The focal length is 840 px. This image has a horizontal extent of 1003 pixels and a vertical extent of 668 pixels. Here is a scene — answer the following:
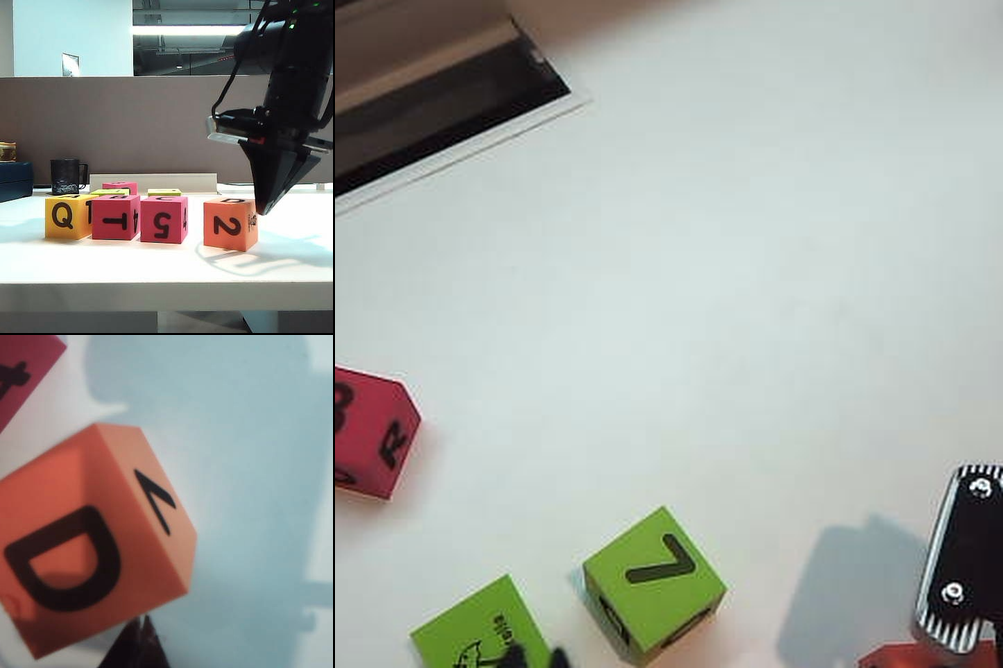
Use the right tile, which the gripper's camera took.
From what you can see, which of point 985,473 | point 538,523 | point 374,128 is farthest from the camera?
point 374,128

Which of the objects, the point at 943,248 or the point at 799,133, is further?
the point at 799,133

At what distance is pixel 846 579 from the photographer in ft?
1.500

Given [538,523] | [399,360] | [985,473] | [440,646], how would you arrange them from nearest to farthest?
[985,473] < [440,646] < [538,523] < [399,360]

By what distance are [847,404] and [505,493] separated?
8.13 inches

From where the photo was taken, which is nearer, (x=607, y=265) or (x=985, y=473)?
(x=985, y=473)

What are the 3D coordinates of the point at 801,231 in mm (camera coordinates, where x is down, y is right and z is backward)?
(-68, 87, -566)

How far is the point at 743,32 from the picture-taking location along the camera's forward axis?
652 mm

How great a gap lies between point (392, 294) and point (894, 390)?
316 millimetres

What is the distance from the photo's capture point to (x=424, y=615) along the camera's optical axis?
0.436 meters

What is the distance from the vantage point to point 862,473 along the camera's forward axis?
1.595 ft

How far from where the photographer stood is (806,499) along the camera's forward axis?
477 mm

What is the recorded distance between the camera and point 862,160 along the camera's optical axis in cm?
59.6

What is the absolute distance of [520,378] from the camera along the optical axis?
504 mm

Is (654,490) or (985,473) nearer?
(985,473)

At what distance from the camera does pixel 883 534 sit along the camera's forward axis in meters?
0.470

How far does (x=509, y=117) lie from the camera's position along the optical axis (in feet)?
1.972

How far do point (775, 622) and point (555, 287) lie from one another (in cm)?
23.9

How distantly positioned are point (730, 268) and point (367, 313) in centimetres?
23.2

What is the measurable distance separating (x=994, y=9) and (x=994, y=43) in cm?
3.7

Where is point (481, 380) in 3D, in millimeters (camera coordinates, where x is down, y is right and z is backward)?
(28, -113, -502)

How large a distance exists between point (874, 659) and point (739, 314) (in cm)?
21.4

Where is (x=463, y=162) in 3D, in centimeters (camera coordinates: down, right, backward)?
(-11.9, -14.2, -58.1)
